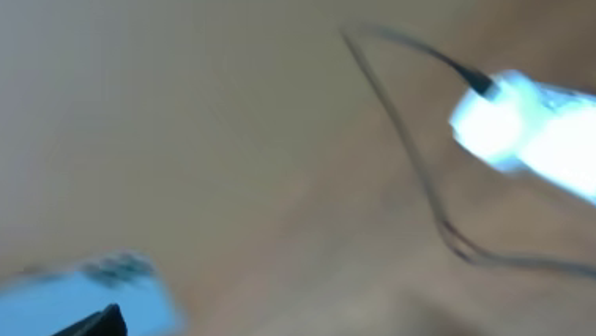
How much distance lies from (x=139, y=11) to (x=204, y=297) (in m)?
0.435

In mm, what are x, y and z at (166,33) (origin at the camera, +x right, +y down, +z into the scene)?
(-163, -170, 670)

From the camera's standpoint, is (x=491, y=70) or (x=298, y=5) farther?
(x=298, y=5)

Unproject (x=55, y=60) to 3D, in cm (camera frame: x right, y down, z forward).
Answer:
(-30.7, -13.9, 70.3)

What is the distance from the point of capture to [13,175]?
0.836 meters

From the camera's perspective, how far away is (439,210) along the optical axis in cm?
45.3

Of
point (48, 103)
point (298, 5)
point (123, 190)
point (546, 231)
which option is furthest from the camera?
point (123, 190)

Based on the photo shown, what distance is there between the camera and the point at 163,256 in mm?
940

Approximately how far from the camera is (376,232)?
0.518 m

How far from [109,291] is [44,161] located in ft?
1.654

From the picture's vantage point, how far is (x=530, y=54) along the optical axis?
17.93 inches

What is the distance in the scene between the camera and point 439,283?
404 millimetres

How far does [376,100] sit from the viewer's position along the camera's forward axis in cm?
68.9

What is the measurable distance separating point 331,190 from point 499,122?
1.057 feet

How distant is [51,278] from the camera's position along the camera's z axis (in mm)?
369

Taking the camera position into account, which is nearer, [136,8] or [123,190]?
[136,8]

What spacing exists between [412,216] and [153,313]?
0.237m

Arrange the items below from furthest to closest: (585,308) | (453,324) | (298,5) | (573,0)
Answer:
(298,5)
(573,0)
(453,324)
(585,308)

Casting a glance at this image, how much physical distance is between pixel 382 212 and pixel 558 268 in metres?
0.232

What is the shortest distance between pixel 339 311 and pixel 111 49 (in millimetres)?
443

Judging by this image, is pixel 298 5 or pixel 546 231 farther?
pixel 298 5

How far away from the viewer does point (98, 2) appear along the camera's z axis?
2.125 ft

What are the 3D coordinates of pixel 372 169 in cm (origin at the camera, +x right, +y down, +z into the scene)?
(8.9, 0.2, 59.5)
